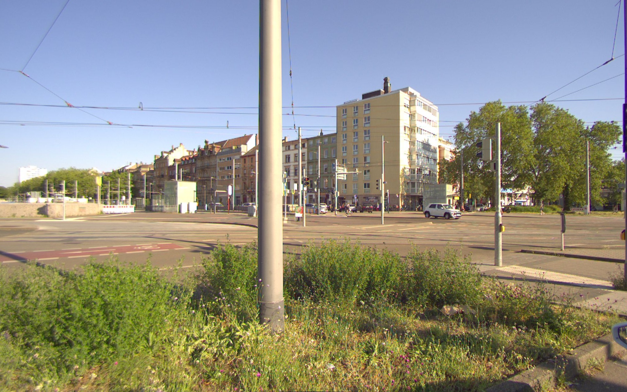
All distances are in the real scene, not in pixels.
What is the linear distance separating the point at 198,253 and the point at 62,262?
3162 mm

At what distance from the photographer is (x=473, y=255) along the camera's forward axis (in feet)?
30.9

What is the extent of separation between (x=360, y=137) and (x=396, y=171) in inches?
444

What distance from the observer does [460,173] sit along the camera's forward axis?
198ft

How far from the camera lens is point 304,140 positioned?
261 feet

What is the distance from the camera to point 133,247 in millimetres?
10430

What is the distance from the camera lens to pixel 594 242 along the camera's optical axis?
469 inches

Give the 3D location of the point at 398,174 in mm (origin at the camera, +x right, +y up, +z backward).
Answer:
(16219, 4401, -63188)

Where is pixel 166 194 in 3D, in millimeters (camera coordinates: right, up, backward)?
(-20603, 446, -44303)

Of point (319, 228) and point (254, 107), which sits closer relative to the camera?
point (254, 107)

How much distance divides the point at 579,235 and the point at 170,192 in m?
42.8

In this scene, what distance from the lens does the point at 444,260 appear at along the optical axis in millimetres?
8608

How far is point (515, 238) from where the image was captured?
13.3m

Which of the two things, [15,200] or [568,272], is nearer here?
[568,272]

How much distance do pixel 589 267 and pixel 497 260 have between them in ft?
6.19

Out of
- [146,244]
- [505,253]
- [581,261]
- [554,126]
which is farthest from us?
[554,126]

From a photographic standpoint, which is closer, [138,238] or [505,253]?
[505,253]

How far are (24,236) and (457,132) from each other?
67.4 m

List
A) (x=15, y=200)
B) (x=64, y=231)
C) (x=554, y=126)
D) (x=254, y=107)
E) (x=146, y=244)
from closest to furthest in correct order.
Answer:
(x=254, y=107)
(x=146, y=244)
(x=64, y=231)
(x=15, y=200)
(x=554, y=126)

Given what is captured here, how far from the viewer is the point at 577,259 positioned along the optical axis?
8.42 meters

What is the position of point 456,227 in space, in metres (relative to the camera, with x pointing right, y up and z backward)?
(8.07, -1.63, -18.43)

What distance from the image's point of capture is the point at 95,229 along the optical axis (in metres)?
16.6

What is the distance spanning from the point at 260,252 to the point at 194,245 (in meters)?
2.85
